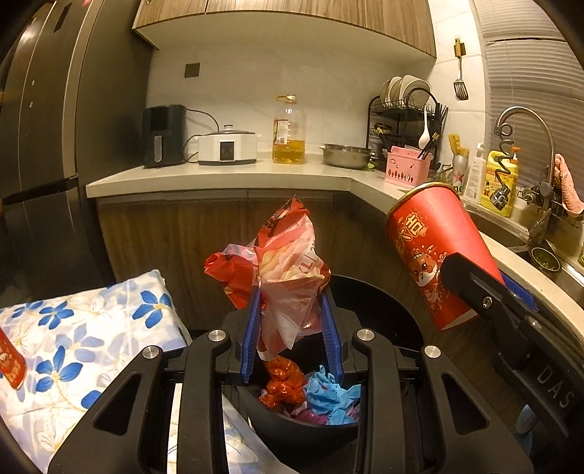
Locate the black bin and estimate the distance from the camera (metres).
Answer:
[303,430], 0.131 metres

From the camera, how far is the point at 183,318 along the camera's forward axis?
34.47 inches

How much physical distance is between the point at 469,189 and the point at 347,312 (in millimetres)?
915

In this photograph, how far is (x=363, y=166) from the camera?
1049mm

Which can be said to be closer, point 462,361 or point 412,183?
point 462,361

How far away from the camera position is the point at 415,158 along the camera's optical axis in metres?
0.61

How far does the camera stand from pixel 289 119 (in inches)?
36.35

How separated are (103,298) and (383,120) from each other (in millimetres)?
1502

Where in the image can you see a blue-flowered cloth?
(73,346)

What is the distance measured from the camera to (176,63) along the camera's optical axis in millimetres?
859

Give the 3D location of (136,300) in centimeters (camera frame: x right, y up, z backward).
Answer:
(-28.4, -11.5, -33.4)

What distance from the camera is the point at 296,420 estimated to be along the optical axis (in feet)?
0.42

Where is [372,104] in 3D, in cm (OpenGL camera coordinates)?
(49.3, 80.1, -111.5)

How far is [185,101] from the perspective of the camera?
0.97m

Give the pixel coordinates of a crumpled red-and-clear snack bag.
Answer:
[281,270]

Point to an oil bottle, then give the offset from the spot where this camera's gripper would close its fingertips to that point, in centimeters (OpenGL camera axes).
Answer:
(288, 131), offset (-0.7, 52.1, -81.7)

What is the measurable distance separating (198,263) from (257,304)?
0.76 metres

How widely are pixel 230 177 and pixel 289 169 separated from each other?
244 mm

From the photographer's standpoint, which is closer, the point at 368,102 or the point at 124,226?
the point at 124,226

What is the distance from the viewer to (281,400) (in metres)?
0.31

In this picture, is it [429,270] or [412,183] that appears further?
[412,183]
